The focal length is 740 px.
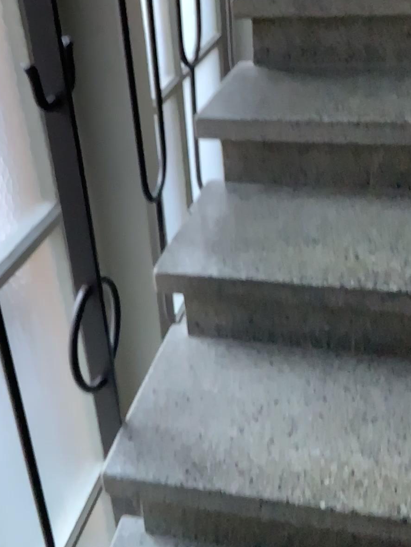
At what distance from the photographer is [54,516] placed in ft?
6.65

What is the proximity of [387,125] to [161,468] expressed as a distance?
767mm

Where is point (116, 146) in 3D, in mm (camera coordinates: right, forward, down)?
(-220, 1824, -315)

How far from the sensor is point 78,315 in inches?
43.9

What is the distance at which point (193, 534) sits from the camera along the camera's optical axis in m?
1.20

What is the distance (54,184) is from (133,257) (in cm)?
84

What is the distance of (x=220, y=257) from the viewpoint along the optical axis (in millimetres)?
1305

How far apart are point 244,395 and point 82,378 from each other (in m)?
0.27

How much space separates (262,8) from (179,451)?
3.27 feet

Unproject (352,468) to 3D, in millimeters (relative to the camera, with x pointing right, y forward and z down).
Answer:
(212, 1095, 280)

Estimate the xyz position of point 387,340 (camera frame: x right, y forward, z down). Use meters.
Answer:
(0.31, 1.29, 0.11)

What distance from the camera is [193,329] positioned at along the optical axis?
1.38 metres

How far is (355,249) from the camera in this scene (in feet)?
4.20

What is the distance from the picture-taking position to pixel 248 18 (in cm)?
167

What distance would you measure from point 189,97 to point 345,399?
5.56 feet

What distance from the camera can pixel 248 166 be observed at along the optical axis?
5.04ft

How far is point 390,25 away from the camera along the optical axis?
1.59 meters
